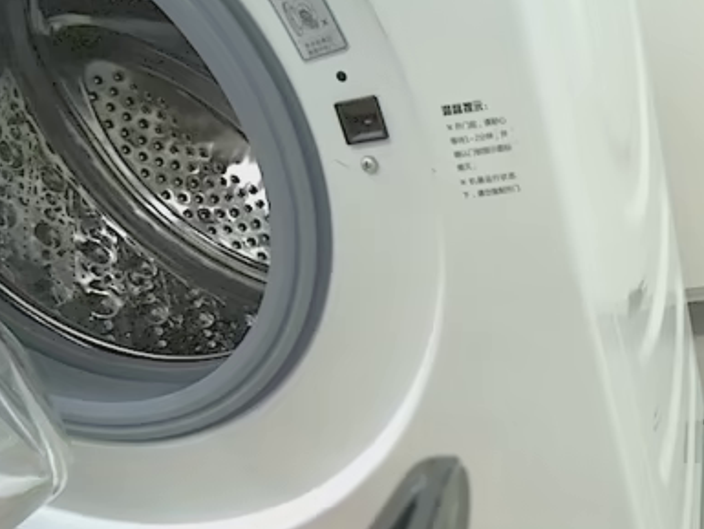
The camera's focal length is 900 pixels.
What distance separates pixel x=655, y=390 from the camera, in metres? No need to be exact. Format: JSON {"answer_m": 0.61}
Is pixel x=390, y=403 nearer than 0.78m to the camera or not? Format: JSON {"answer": true}
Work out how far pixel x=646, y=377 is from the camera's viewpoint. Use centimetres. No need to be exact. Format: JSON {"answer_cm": 57}
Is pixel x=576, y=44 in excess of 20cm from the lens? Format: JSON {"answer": true}
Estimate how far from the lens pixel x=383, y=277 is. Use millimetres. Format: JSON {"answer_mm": 506}
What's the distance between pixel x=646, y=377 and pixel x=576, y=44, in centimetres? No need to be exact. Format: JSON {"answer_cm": 22}
